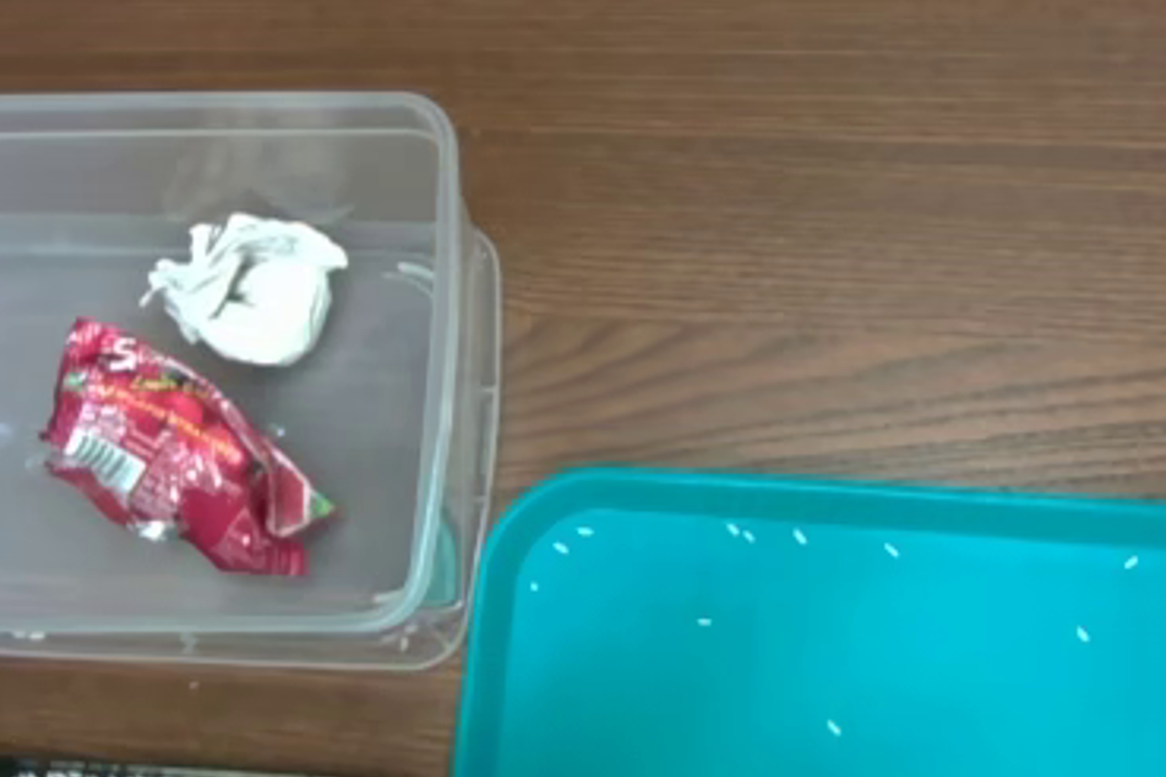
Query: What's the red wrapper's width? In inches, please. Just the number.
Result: 2.5
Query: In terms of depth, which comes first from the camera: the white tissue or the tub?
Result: tub
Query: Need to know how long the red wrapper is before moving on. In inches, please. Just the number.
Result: 4.5
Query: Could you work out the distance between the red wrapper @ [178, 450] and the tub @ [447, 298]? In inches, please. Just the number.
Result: 6.0
